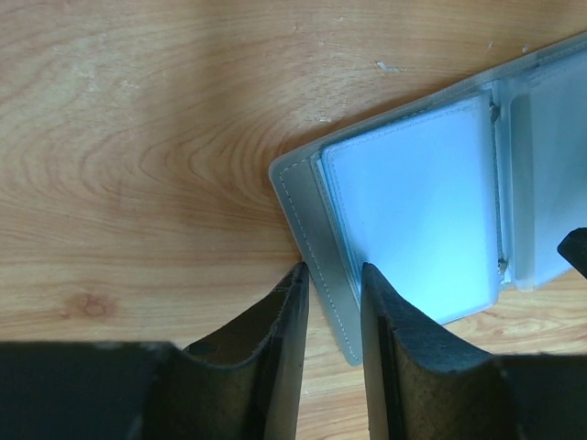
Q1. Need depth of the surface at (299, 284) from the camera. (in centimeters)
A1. 11.8 centimeters

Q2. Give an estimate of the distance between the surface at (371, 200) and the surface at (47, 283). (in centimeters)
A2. 10.9 centimeters

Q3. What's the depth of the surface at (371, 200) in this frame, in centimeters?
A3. 13.9 centimeters

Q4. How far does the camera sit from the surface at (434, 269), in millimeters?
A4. 156 millimeters

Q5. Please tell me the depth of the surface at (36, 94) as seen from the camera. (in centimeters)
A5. 11.0 centimeters

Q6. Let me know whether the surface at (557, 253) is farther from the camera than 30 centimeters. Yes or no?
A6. no

